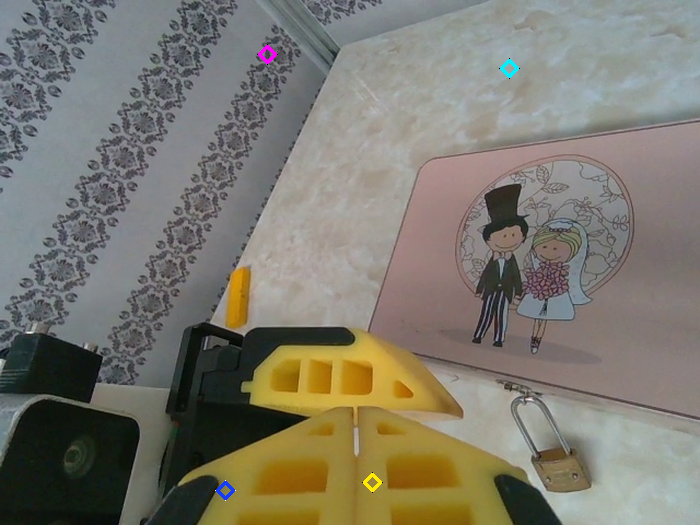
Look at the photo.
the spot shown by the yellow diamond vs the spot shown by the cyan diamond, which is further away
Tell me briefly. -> The spot shown by the cyan diamond is farther.
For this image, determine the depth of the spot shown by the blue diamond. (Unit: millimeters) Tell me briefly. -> Its depth is about 60 mm.
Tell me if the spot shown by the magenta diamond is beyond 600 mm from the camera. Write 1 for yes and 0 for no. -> 1
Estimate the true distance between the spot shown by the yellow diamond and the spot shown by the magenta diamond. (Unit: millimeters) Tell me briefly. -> Roughly 802 mm.
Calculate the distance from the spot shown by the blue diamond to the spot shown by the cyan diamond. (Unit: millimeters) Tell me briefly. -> Close to 538 mm.
